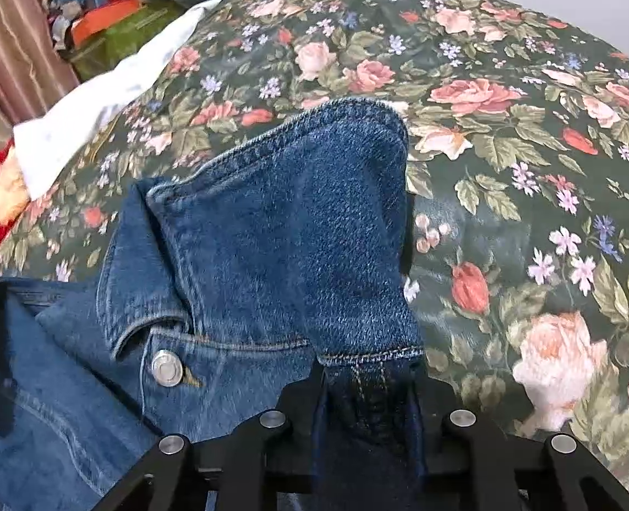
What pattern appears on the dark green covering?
Flowers and leaves
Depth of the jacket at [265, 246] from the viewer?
120 mm
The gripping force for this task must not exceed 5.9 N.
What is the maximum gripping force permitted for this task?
The maximum permitted gripping force is 5.9 N.
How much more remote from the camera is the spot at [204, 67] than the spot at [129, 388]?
187 mm
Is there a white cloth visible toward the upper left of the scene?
Yes, there is.
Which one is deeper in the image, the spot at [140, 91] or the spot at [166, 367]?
The spot at [140, 91]
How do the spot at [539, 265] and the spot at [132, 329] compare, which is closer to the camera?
The spot at [539, 265]
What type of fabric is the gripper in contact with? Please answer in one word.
Denim
